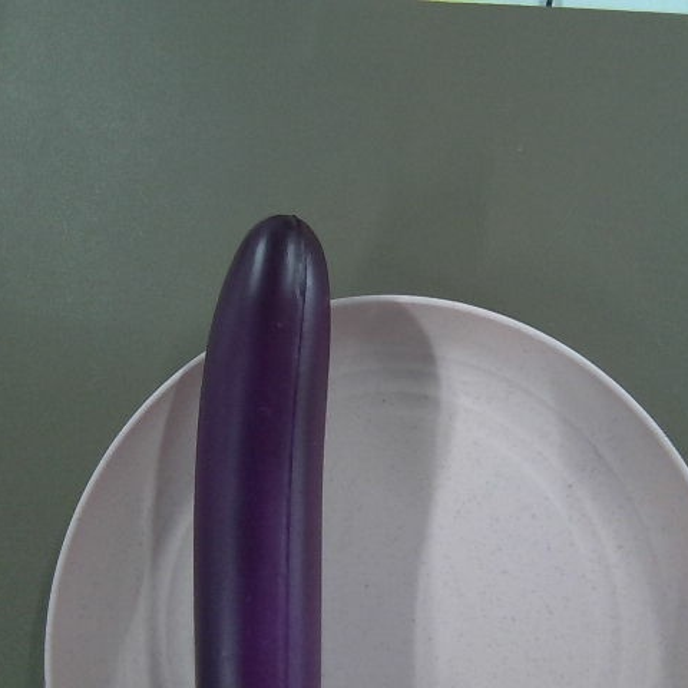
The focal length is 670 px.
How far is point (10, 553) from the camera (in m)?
0.268
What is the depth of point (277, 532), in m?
0.196
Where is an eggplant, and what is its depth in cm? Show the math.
Location: (265, 359)
Endpoints: (197, 450), (321, 454)
Apparent span = sqrt((321 - 197)^2 + (454 - 450)^2) = 124 px
True span: about 3.8 cm
Distance = focal length * true span / apparent span = 670 * 3.8 / 124 = 20.5 cm
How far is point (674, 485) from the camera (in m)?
0.225
